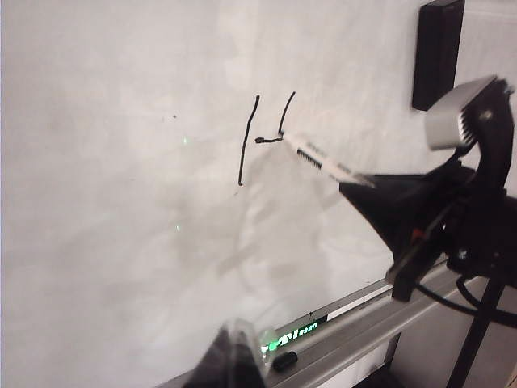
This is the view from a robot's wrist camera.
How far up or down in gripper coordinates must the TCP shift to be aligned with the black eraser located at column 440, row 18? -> 5.4 cm up
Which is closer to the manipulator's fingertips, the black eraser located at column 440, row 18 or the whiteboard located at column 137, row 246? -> the whiteboard
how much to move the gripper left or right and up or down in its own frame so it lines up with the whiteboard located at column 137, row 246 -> 10.0 cm left and 10.8 cm down
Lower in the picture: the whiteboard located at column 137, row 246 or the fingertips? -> the fingertips
